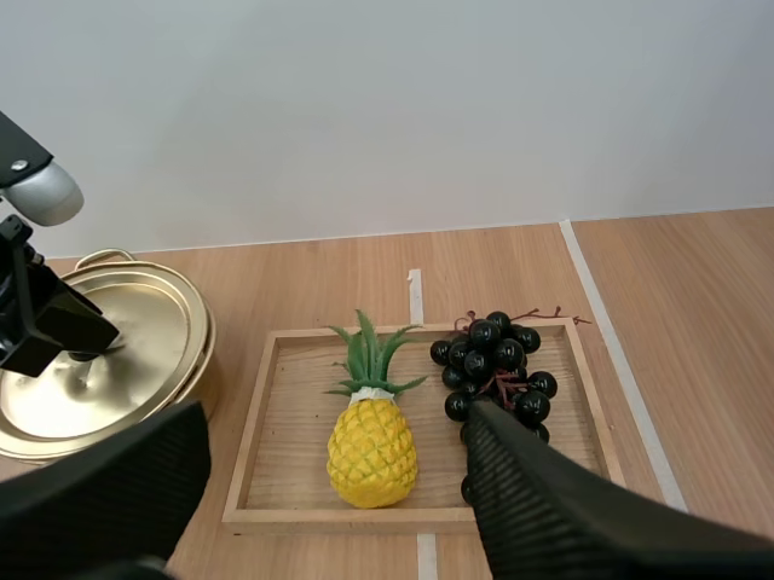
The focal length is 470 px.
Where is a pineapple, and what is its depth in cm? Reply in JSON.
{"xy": [371, 452], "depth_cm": 28.1}
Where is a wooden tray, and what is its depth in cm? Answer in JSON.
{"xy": [281, 494], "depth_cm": 32.7}
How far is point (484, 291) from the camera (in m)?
0.446
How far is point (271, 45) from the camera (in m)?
0.371
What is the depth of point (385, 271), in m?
0.479
